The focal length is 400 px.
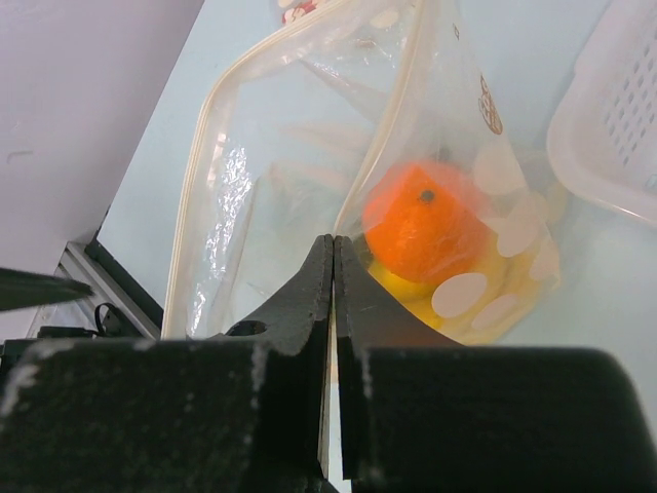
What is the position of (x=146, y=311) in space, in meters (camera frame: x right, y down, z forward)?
(-0.255, 0.086, 0.546)

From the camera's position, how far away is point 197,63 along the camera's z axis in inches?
23.34

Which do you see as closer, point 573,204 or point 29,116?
point 573,204

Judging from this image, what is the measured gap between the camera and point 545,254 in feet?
0.938

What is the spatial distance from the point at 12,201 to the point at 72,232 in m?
0.100

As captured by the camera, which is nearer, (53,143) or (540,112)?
(540,112)

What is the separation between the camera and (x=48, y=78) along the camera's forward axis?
58.0 cm

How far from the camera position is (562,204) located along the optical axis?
29.6 cm

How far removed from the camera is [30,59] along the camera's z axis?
0.556 meters

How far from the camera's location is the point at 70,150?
638mm

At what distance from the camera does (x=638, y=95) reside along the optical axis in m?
0.281

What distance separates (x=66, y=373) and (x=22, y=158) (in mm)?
729

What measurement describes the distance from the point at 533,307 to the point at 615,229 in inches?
3.01

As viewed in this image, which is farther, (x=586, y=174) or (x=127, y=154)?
(x=127, y=154)

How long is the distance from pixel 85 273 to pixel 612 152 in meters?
0.705

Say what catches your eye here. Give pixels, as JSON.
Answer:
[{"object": "pale zipper strip", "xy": [388, 128]}]

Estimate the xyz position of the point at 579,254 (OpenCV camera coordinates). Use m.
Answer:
(0.175, 0.004, 0.283)

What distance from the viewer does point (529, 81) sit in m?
0.327
